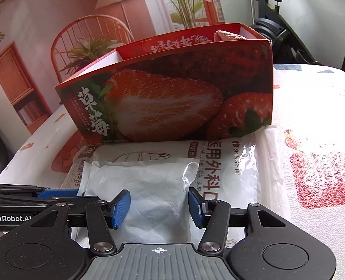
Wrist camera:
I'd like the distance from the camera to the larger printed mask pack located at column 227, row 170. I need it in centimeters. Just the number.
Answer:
17.9
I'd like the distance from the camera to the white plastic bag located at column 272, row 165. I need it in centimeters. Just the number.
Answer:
16.6
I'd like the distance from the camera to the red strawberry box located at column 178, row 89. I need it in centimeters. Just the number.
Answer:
20.5
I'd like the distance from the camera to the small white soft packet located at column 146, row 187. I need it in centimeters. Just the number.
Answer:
14.4
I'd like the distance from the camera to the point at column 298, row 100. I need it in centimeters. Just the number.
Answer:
27.4
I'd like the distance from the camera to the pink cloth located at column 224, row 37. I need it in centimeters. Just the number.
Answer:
22.2
